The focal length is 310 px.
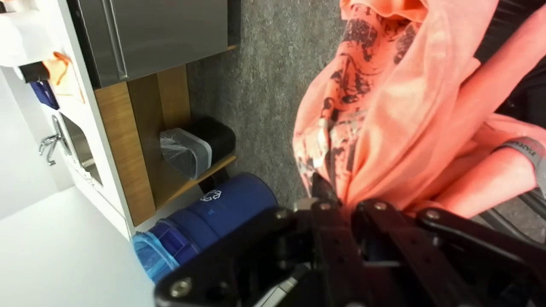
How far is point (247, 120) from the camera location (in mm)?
2161

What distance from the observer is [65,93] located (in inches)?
54.17

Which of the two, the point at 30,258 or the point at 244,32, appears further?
the point at 30,258

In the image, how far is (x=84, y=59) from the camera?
3.882 ft

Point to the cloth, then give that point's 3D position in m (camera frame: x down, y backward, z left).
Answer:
(397, 128), at (-0.011, -0.136, -0.053)

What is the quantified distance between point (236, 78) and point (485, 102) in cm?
196.4

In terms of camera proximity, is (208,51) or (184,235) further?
(184,235)

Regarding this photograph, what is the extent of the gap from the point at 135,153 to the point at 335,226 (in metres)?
1.69

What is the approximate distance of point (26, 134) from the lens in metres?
1.96

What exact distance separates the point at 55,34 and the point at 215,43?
2.419 feet

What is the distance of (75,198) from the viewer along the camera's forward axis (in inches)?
91.72

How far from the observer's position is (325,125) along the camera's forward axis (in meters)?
0.15

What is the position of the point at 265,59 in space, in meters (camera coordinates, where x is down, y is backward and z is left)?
(-0.541, -1.780, 0.045)

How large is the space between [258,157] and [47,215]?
153.8 centimetres

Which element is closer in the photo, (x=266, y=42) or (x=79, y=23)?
(x=79, y=23)

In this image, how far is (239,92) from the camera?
2.08m

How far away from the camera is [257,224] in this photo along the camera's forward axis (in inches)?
4.50

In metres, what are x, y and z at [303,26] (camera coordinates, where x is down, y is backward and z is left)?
(-0.621, -1.525, -0.142)
